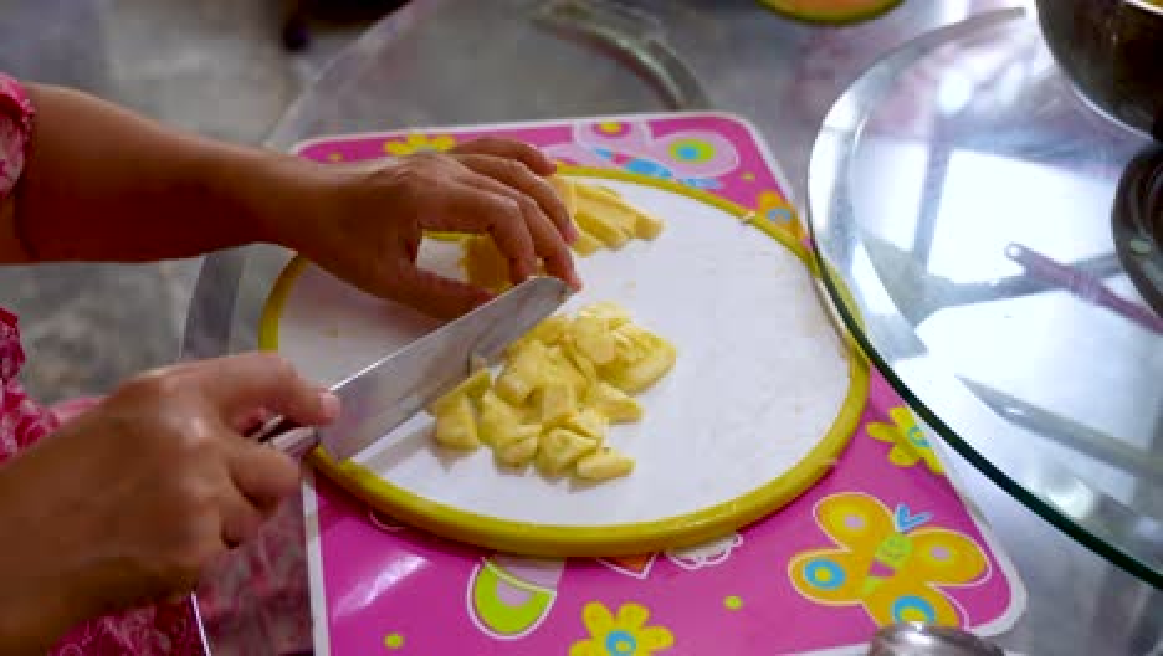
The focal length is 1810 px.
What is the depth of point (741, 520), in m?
0.886
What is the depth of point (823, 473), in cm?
91.8
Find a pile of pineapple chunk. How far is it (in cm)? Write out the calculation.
Pixel: (560, 396)
Edges: (446, 446), (669, 344)
Apparent size = √((669 - 446)² + (446 - 344)²) = 245 px
True size ≈ 12.5 cm
Depth = focal length · true size / apparent size = 1810 · 12.5 / 245 = 92.3 cm
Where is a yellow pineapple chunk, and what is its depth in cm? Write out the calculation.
Pixel: (642, 361)
Edges: (617, 386), (662, 339)
Apparent size = √((662 - 617)² + (386 - 339)²) = 65 px
True size ≈ 3.4 cm
Depth = focal length · true size / apparent size = 1810 · 3.4 / 65 = 94.7 cm
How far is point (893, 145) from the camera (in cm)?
106.0
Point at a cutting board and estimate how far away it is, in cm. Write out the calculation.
Pixel: (692, 418)
Edges: (264, 344), (866, 369)
Apparent size = √((866 - 264)² + (369 - 344)²) = 603 px
True size ≈ 31.5 cm
Depth = focal length · true size / apparent size = 1810 · 31.5 / 603 = 94.6 cm
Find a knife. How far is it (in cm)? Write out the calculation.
Pixel: (418, 373)
Edges: (282, 451), (565, 284)
Apparent size = √((565 - 282)² + (451 - 284)²) = 329 px
True size ≈ 16.4 cm
Depth = focal length · true size / apparent size = 1810 · 16.4 / 329 = 90.2 cm
